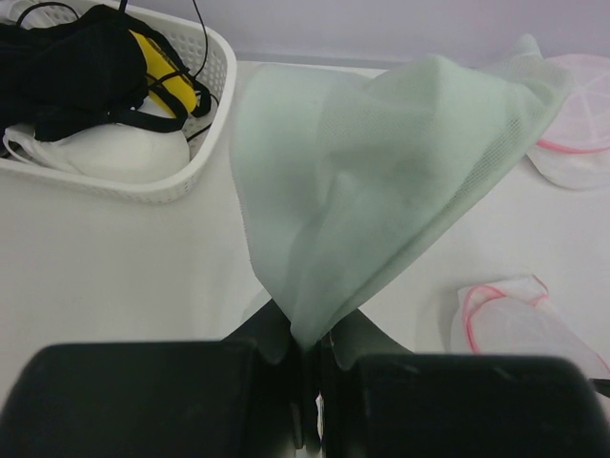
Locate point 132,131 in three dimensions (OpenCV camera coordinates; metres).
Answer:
(-0.193, -0.107, 0.403)

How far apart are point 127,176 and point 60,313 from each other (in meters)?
0.164

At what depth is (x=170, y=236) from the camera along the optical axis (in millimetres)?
444

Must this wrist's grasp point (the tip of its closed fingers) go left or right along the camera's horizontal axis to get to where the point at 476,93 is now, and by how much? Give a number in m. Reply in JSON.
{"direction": "right", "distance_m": 0.034}

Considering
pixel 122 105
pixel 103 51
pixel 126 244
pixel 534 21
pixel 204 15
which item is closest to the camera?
pixel 103 51

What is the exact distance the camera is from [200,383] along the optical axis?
0.032 m

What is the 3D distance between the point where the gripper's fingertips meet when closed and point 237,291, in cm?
29.9

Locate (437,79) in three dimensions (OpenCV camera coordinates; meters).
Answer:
(0.027, -0.031, 0.077)

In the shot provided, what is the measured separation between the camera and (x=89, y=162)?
387mm

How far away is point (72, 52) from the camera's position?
34.1 cm

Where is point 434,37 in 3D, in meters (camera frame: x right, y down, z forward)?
(0.195, -0.300, 0.578)

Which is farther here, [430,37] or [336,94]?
[430,37]

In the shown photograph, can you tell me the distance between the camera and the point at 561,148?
48.6 cm

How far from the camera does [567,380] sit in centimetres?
3.2

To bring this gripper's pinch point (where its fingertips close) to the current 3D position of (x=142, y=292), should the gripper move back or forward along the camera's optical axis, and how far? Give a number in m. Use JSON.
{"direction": "forward", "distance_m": 0.267}

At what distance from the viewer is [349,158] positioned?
83 millimetres

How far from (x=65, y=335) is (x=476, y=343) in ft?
1.397

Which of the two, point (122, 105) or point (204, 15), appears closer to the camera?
point (122, 105)

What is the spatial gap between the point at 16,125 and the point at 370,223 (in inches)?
17.29

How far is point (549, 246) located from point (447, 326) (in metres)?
0.200

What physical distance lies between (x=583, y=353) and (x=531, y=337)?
0.230 feet

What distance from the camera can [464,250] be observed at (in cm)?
49.1

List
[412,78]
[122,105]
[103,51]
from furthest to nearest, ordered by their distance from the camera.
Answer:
[122,105] → [103,51] → [412,78]

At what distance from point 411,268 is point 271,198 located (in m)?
0.409

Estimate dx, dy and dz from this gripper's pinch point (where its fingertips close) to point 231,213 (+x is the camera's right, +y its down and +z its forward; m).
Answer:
(-0.099, -0.039, 0.316)

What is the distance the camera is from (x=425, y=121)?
2.98 inches
